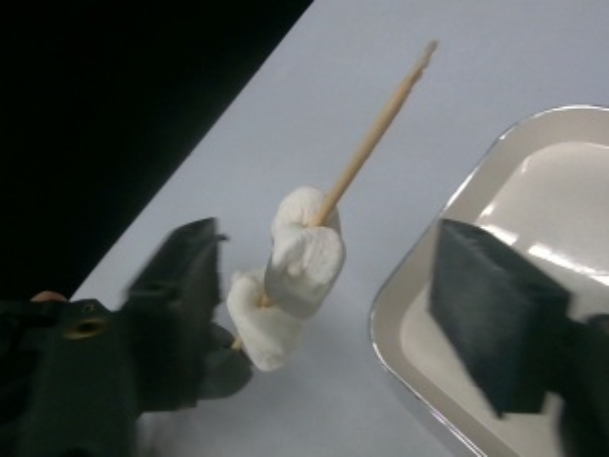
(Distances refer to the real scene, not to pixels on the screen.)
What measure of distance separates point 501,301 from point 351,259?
17.4cm

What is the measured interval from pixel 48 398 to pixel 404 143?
252 millimetres

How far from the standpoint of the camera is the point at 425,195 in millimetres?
241

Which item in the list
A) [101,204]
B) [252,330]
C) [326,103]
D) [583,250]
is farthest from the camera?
[101,204]

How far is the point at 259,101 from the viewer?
1.382 ft

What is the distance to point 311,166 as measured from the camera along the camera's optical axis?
317 millimetres

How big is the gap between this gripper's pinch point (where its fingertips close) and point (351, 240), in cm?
14.5

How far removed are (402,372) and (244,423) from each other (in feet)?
0.34

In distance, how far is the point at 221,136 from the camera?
1.417 feet

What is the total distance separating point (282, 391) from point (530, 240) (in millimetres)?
147

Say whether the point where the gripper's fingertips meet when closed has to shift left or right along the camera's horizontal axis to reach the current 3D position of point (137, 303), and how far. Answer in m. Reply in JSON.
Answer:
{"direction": "left", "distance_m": 0.032}

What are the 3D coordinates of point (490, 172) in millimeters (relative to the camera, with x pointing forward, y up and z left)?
(207, 28, -91)

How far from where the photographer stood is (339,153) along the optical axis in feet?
1.00

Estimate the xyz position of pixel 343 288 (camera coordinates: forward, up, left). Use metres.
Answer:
(0.240, -0.035, -0.022)

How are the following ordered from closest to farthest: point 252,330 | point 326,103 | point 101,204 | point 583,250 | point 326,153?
point 252,330, point 583,250, point 326,153, point 326,103, point 101,204

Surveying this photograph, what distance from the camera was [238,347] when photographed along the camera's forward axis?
145 mm

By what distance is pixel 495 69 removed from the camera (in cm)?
25.9

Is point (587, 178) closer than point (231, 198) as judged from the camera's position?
Yes

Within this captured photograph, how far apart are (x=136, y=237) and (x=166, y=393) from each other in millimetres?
387

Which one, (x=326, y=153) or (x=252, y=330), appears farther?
(x=326, y=153)

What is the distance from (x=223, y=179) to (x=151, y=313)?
32.3 centimetres

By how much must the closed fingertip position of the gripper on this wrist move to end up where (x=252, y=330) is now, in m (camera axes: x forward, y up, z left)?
(0.006, -0.021, 0.019)

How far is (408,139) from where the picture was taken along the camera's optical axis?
10.68 inches

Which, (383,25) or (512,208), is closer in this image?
(512,208)

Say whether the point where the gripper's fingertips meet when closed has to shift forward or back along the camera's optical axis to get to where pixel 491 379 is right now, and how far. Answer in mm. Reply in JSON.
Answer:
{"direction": "back", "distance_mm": 35}

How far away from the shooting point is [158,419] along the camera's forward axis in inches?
10.74

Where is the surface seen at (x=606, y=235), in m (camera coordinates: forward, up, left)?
(0.175, -0.003, -0.124)
